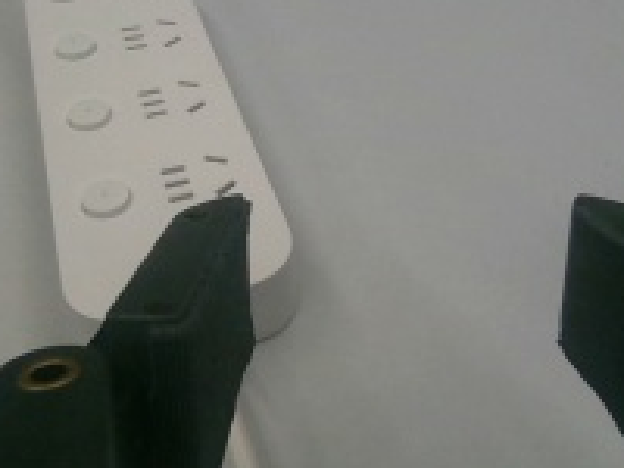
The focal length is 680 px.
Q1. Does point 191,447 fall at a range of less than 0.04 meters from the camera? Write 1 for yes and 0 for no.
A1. 0

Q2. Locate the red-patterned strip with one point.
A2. No red-patterned strip in this image

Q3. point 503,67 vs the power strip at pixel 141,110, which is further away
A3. point 503,67

